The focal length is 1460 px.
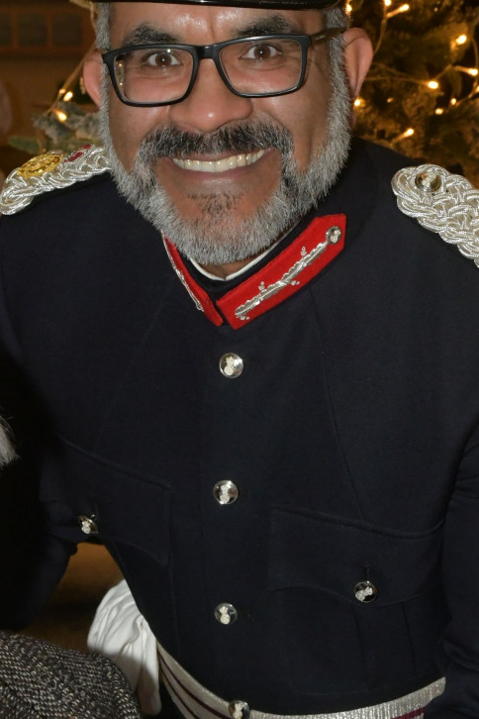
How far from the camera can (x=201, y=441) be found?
1830mm

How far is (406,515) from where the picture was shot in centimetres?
174

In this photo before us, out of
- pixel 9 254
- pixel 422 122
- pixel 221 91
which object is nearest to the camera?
pixel 221 91

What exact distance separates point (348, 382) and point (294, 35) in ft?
1.35

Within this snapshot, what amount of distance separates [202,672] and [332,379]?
1.41ft

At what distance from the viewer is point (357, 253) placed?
1804 mm

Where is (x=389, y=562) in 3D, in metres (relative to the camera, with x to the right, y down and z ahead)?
(0.18, 0.24, 1.76)

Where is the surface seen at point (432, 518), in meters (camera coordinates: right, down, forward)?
(0.23, 0.19, 1.74)

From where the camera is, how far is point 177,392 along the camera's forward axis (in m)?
1.87

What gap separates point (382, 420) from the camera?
1.74 metres

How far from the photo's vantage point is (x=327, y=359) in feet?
5.81

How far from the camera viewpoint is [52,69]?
8444 millimetres

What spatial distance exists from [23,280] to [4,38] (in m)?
6.56

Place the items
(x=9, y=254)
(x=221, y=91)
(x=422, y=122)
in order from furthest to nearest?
(x=422, y=122) → (x=9, y=254) → (x=221, y=91)

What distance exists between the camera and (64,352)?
197cm

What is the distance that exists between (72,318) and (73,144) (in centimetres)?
167

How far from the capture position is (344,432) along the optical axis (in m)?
1.76

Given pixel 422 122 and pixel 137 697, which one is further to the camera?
pixel 422 122

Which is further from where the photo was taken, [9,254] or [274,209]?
[9,254]

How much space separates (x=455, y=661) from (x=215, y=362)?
1.51ft

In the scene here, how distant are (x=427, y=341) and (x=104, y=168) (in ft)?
1.90

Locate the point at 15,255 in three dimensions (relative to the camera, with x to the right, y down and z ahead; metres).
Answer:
(-0.32, -0.15, 2.06)
